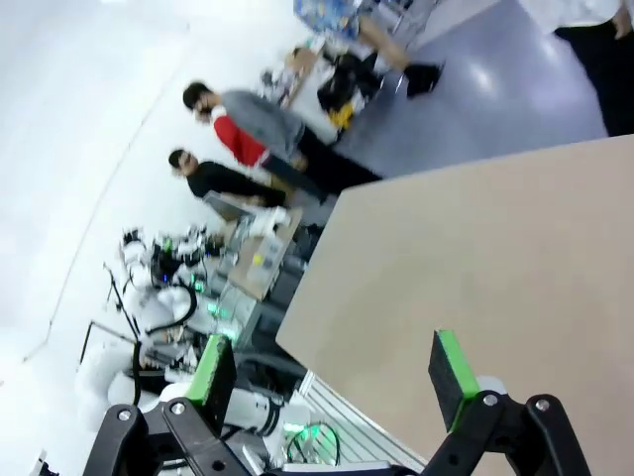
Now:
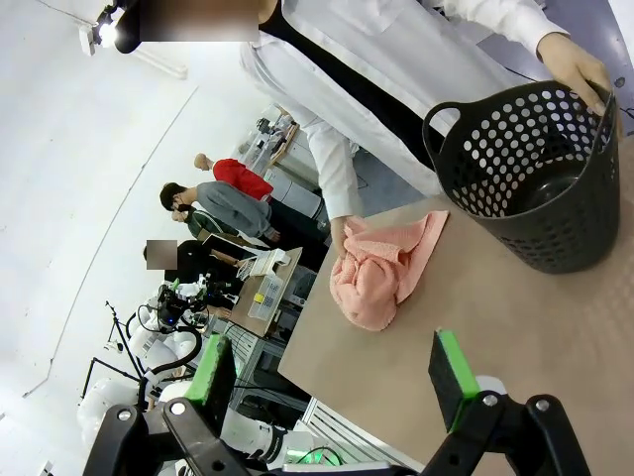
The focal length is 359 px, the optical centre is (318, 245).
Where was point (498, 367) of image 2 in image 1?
[506, 365]
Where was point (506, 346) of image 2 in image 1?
[516, 343]
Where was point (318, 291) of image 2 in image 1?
[319, 259]
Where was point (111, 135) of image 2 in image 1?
[109, 93]
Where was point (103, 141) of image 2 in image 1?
[101, 99]
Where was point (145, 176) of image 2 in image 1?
[144, 132]
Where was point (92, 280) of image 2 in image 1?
[90, 240]
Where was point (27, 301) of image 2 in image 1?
[25, 264]
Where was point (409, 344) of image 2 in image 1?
[413, 328]
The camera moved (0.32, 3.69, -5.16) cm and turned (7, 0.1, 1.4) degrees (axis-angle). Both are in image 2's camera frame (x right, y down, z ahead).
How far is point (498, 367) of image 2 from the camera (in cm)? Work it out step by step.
Same point in image 1: (506, 365)
Lens distortion: too large to triangulate
Estimated depth ≈ 49.8 cm
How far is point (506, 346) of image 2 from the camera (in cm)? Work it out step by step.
Same point in image 1: (516, 343)
Lens distortion: too large to triangulate
Estimated depth ≈ 50.4 cm
